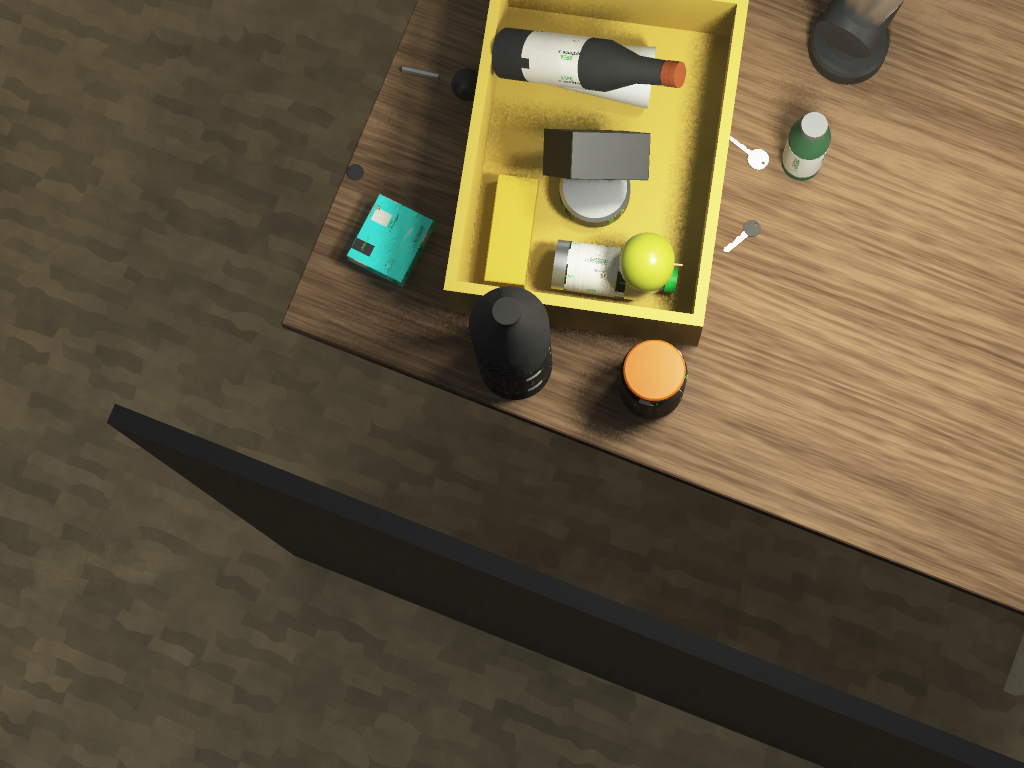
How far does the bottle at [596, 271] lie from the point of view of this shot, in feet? around 8.4 ft
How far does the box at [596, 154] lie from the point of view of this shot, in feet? around 8.2 ft
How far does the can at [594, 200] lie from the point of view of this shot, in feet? around 8.5 ft
